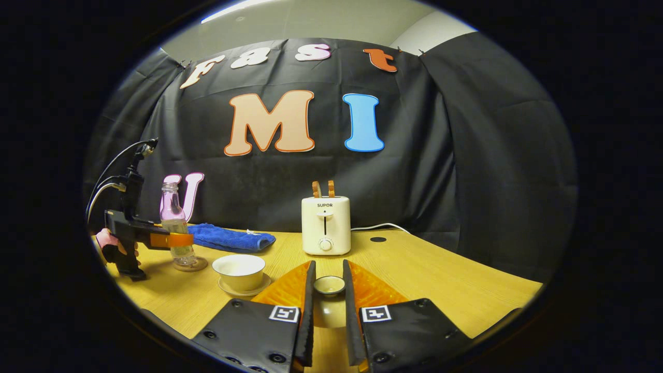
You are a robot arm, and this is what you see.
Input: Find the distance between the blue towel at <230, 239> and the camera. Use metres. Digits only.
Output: 0.415
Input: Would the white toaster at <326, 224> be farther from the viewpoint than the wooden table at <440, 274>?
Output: yes
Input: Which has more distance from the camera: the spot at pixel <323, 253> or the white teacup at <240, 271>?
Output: spot at pixel <323, 253>
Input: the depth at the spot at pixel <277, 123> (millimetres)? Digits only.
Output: 649
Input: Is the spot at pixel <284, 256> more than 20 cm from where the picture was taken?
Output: yes
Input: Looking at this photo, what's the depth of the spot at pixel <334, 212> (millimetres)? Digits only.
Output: 416
